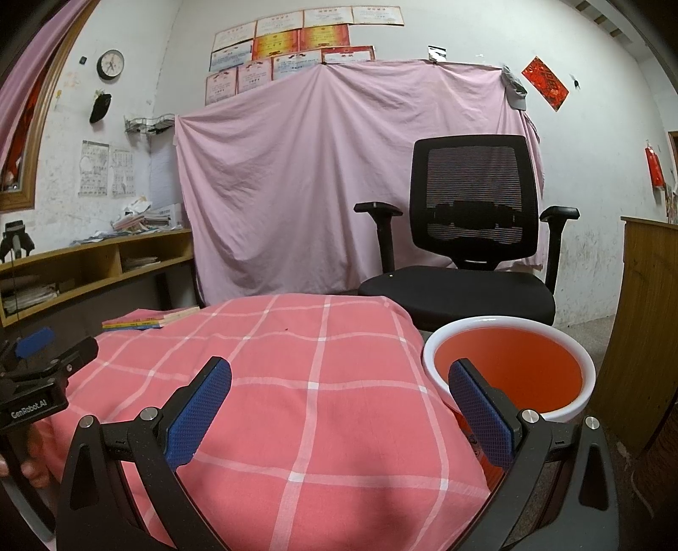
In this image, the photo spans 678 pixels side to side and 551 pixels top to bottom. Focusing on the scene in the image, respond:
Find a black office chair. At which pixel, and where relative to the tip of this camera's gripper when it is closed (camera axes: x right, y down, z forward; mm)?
[465,237], offset (458, -196, 707)

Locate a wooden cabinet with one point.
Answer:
(639, 322)

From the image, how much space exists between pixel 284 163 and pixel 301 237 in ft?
1.21

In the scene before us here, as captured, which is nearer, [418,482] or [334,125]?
[418,482]

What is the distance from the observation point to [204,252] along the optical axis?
46.87 inches

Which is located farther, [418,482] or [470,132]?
[470,132]

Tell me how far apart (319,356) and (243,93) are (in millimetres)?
1395

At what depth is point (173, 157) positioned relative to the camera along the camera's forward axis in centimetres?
115.4

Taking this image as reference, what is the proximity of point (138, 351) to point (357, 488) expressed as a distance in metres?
0.36

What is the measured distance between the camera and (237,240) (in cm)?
119.6

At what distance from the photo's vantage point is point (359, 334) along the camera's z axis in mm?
329

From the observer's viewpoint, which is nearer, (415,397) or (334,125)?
(415,397)

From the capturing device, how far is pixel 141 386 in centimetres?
22.2

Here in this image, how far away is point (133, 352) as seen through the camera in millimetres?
297

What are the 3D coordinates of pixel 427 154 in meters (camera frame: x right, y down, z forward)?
(0.344, -0.486, 0.860)

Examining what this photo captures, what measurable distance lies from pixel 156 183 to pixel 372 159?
4.026ft

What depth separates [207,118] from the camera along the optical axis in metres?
1.07

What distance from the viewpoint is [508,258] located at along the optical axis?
76.1 cm

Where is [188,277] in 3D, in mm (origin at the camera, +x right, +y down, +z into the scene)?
(-826, -31, 1290)
